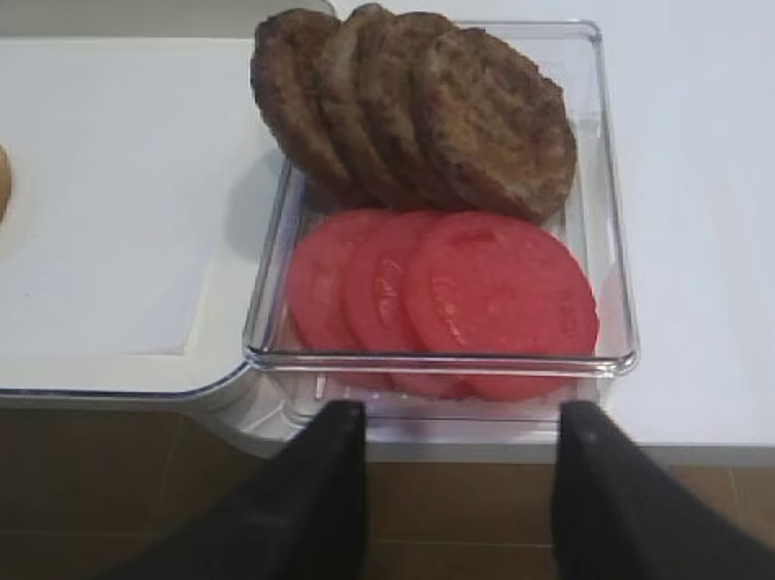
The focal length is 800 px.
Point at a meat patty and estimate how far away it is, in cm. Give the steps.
Position in the image: (494, 131)
Edge pixels: (424, 56), (565, 197)
Apparent size = √((565 − 424)² + (197 − 56)²) = 199 px
Real size ≈ 8.6 cm
Depth = focal length × real size / apparent size = 800 × 8.6 / 199 = 34.6 cm
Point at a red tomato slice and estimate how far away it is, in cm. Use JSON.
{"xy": [494, 286], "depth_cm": 31.3}
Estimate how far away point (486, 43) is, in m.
0.352
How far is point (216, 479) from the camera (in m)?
1.103
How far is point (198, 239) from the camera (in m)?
0.360
